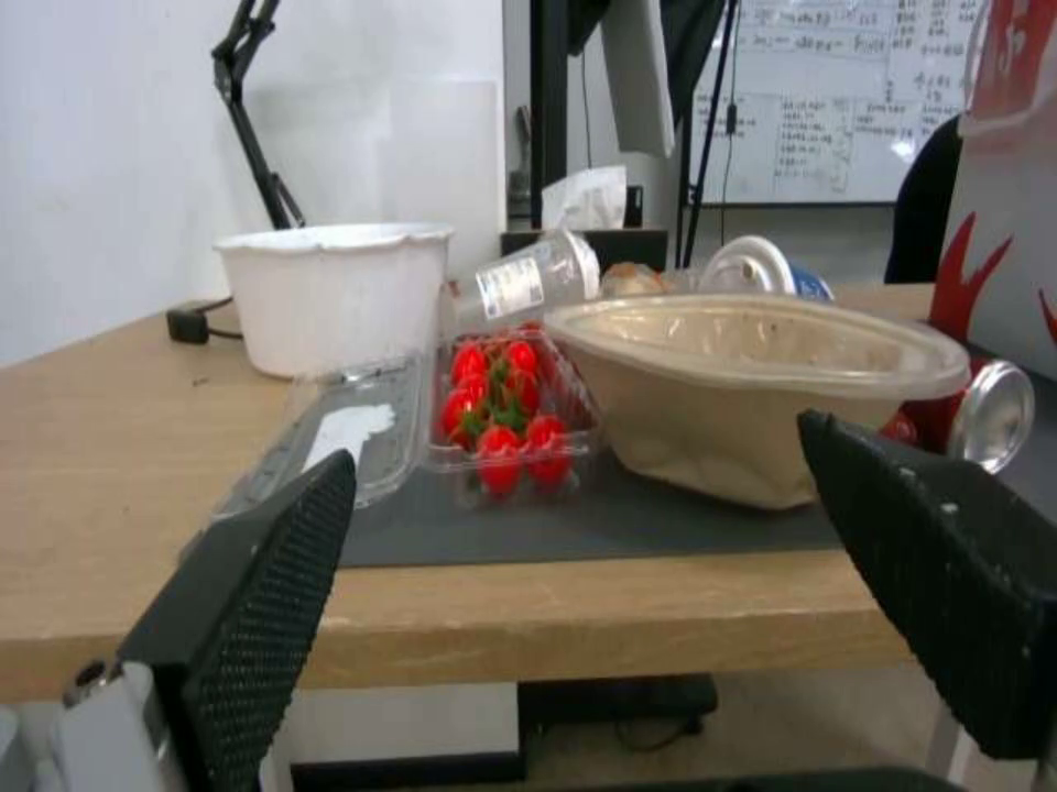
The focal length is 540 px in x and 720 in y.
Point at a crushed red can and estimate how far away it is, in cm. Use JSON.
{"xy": [981, 425], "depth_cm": 27.0}
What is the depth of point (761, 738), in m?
1.121
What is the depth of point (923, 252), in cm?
170.4
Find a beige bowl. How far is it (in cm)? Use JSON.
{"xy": [703, 381], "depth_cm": 21.9}
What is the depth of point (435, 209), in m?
0.754
